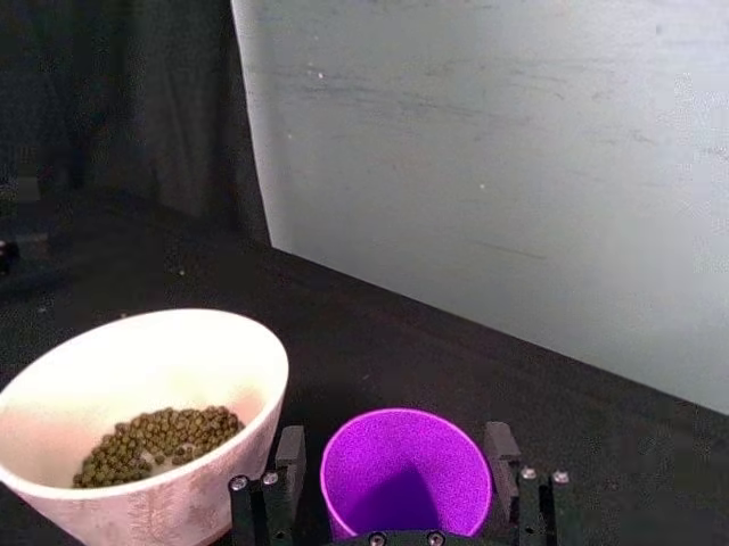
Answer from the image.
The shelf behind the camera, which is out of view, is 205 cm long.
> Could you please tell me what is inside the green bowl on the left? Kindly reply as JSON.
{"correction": "The bowl on the left is white or pale pink, not green.", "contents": "small, round, dark greenish-brown pellets or beads"}
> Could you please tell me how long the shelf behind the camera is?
205 cm
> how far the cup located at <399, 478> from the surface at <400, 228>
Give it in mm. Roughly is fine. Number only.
622
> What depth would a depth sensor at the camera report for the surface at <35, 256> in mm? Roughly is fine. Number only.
328
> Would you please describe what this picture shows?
A gripper is around a vivid container on a dark surface, next to a larger vessel with small round items in it, with a plain grey panel behind them.
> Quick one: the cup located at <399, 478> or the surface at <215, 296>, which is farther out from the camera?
surface at <215, 296>
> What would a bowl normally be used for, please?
Holding food or other small items
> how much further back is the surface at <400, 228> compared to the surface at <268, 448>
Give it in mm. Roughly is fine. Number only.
577
